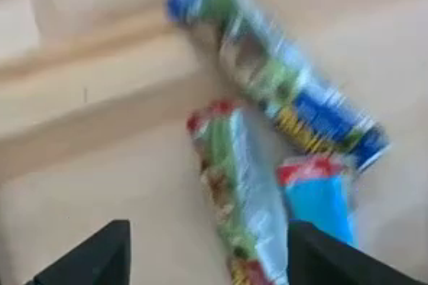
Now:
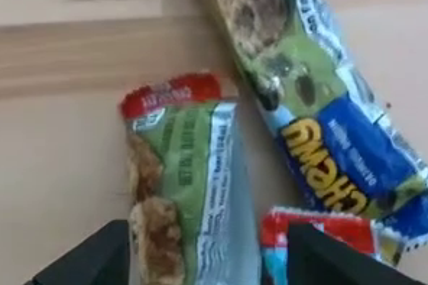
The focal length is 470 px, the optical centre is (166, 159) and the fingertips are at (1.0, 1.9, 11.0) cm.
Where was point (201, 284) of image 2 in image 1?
[246, 211]
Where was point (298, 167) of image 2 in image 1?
[288, 136]
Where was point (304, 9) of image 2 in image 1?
[272, 48]
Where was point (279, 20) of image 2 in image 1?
[259, 58]
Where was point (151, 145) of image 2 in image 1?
[201, 143]
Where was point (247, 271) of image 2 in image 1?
[274, 200]
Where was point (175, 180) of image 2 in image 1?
[219, 156]
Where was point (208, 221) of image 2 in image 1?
[242, 173]
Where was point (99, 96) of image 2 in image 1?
[173, 123]
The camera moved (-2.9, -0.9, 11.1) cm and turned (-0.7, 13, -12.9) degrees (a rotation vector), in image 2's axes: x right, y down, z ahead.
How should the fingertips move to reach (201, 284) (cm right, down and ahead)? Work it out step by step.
Same point in image 1: (246, 211)
Lens distortion: small
Without the rotation = (246, 211) rotated by (0.7, -13, 12.9) degrees = (127, 209)
Disparity in y = 209 − 284 = -75 px
Pixels from centre = 209 − 159 = 50 px
Depth = (focal length × move down − pixels from centre × move ahead) / disparity = (470 × (-0.9) − 50 × 11.1) / (-75) = (-423 − 555) / (-75) = -978 / (-75) = 13.0 cm
Right of the camera = (x − centre x) × depth / focal length = (201 − 166) × 13.0 / 470 = 1.0 cm
Down from the camera = (y − centre y) × depth / focal length = (284 − 159) × 13.0 / 470 = 3.5 cm
From the fingertips = (right, down, depth) − fingertips = (1.0, 3.5, 13.0) − (1.0, 1.9, 11.0) = (0.0, 1.6, 2.0) cm
Is that point where the fingertips would close? no
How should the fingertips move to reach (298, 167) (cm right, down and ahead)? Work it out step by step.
Same point in image 1: (288, 136)
Lens distortion: small
Without the rotation = (288, 136) rotated by (0.7, -13, 12.9) degrees = (182, 146)
Disparity in x = 182 − 298 = -116 px
Pixels from centre = 182 − 166 = 16 px
Depth = (focal length × move right − pixels from centre × move ahead) / disparity = (470 × (-2.9) − 16 × 11.1) / (-116) = (-1363 − 177.6) / (-116) = -1540.6 / (-116) = 13.3 cm
Right of the camera = (x − centre x) × depth / focal length = (298 − 166) × 13.3 / 470 = 3.7 cm
Down from the camera = (y − centre y) × depth / focal length = (167 − 159) × 13.3 / 470 = 0.2 cm
From the fingertips = (right, down, depth) − fingertips = (3.7, 0.2, 13.3) − (1.0, 1.9, 11.0) = (2.7, -1.7, 2.3) cm
Is that point where the fingertips would close? no
